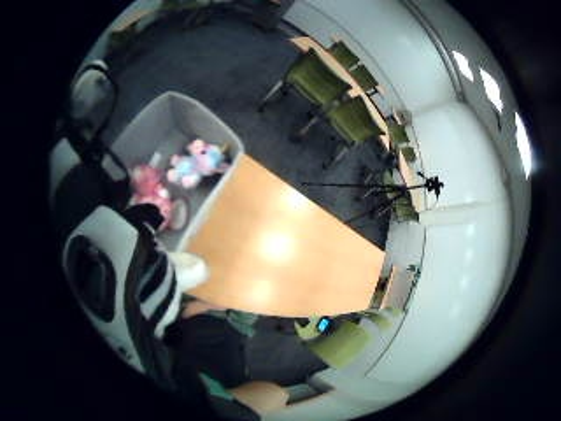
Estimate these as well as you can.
what is distance between the spot at pixel (269, 137) and the spot at pixel (239, 185)
Report lengths in cm. No need to be exact. Write numbers in words.
Answer: one hundred three centimetres
Is the spot at pixel (269, 271) more than 17 centimetres from where the picture was taken?
Answer: yes
What's the camera-distance offset of the spot at pixel (342, 220) beyond the spot at pixel (269, 137) (cm)? No need to be exact. Write numbers in words.
Answer: twenty-eight centimetres
